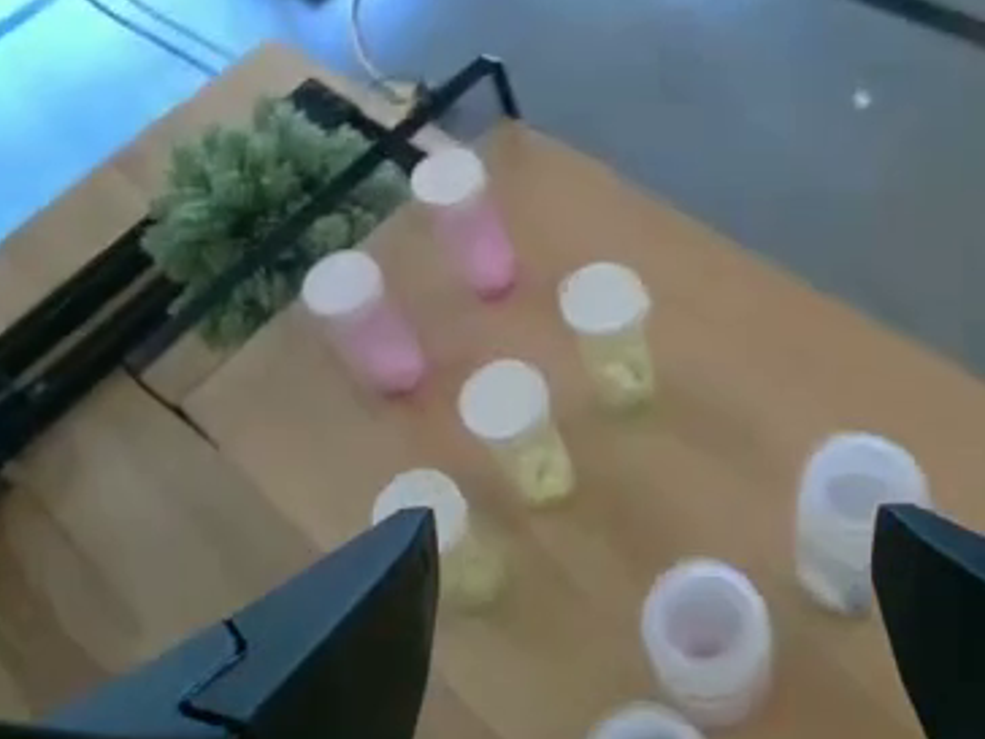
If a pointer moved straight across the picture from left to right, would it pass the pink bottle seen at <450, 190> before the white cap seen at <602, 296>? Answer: yes
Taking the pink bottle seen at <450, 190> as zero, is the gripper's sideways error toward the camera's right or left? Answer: right
